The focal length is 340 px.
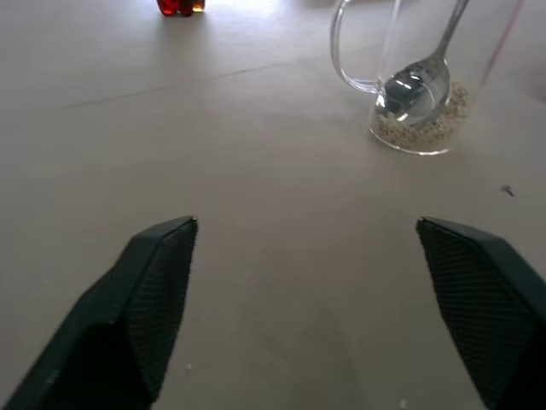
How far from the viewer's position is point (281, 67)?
0.271 metres

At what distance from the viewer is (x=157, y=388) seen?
0.224 feet

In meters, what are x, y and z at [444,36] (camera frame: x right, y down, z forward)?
(0.082, -0.085, 0.169)

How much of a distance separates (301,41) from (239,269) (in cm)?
25.1

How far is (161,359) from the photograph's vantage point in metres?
0.068

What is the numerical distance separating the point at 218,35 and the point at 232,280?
267 millimetres

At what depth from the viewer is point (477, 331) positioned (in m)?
0.071

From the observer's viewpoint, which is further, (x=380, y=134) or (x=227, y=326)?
(x=380, y=134)

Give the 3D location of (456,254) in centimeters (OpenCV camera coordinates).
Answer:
(4.2, 1.1, 8.1)

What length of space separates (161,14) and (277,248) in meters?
0.320

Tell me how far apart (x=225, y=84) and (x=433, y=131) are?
14.6 cm

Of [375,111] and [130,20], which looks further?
[130,20]

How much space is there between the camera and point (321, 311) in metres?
0.122

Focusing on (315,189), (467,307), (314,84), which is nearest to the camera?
(467,307)

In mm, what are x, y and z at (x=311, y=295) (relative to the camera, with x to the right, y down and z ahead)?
(12, 33, 126)

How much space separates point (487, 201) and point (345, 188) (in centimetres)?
7.1

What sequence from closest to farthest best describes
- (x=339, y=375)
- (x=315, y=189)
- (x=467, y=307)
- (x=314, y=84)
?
1. (x=467, y=307)
2. (x=339, y=375)
3. (x=315, y=189)
4. (x=314, y=84)

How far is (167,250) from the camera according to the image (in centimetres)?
7.6

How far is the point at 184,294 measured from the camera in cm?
8.3

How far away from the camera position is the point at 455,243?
82mm

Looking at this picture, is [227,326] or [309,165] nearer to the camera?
[227,326]

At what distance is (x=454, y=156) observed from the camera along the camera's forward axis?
19.8 cm

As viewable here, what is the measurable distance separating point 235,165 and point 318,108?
8.1 cm
